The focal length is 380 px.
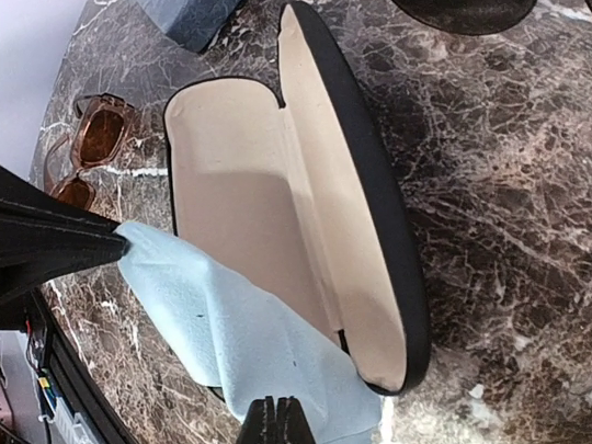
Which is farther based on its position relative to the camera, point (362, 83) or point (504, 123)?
point (362, 83)

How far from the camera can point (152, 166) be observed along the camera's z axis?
0.859ft

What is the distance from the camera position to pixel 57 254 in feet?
0.389

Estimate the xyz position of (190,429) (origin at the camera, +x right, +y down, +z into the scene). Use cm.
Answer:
(-6.6, 13.2, 20.8)

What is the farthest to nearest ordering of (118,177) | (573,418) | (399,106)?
(118,177), (399,106), (573,418)

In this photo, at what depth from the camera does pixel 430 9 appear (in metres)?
0.149

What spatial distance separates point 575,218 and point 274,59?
0.564ft

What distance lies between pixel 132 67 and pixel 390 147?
0.274m

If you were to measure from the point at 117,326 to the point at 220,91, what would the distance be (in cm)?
20.2

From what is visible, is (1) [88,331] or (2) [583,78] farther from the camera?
(1) [88,331]

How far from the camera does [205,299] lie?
123mm

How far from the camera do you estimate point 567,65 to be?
0.370ft

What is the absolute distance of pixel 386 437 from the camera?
13.8 cm

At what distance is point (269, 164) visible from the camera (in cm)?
17.5

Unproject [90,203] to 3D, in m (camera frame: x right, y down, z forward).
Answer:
(-0.195, -0.018, 0.320)

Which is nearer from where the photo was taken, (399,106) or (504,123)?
(504,123)

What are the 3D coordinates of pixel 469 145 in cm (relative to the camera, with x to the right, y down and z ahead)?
(6.9, -3.0, 13.6)

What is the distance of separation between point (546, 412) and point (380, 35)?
0.176 meters

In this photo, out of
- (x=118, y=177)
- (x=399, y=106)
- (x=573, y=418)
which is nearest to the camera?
(x=573, y=418)

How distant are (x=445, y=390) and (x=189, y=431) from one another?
16.3 cm

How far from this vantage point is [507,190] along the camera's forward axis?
126mm

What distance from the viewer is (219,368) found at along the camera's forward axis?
112 millimetres

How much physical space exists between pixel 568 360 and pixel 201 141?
0.588 ft
